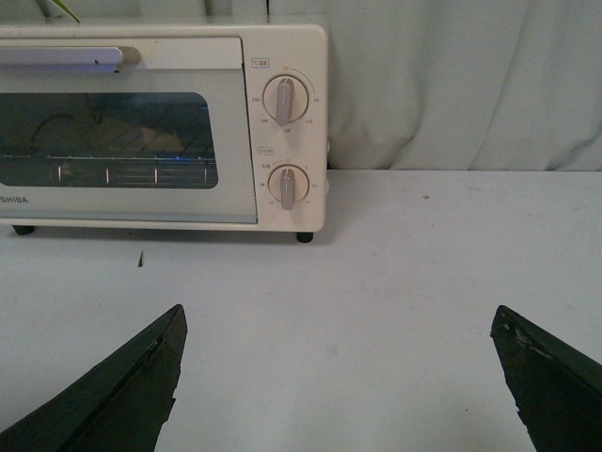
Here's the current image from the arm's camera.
<question>Looking at this frame, how far are the fingertips from the silver handle at 22,58?
Options: 64.6 centimetres | 31.7 centimetres</question>
<answer>31.7 centimetres</answer>
